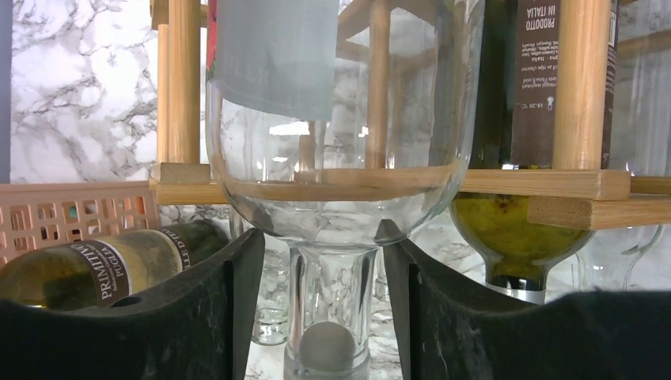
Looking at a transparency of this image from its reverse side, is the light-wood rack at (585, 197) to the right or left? left
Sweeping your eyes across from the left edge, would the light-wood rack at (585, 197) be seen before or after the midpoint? after
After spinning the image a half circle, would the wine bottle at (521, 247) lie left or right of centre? left
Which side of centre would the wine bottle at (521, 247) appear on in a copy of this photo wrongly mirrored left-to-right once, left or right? left
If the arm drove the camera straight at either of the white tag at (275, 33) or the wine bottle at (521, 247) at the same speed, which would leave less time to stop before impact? the white tag
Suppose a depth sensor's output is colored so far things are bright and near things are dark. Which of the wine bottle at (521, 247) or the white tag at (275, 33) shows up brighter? the wine bottle
